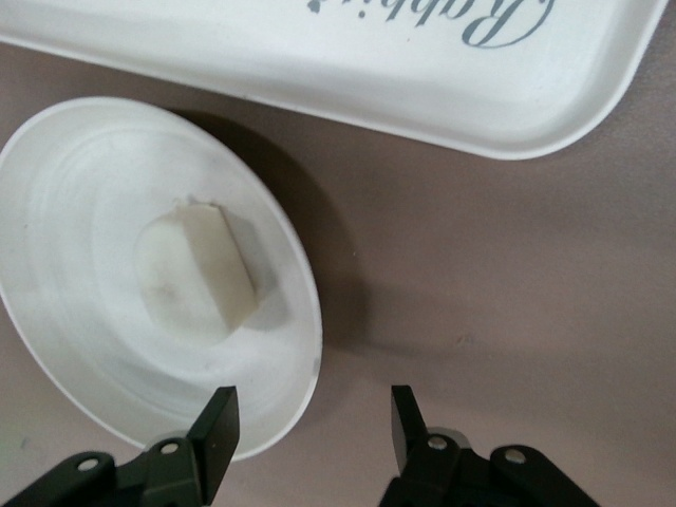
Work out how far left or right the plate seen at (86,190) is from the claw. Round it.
5 inches to the left
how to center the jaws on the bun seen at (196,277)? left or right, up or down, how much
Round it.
2 inches to the left and 2 inches up
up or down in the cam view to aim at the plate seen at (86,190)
up
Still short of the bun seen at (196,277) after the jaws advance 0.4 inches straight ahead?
yes
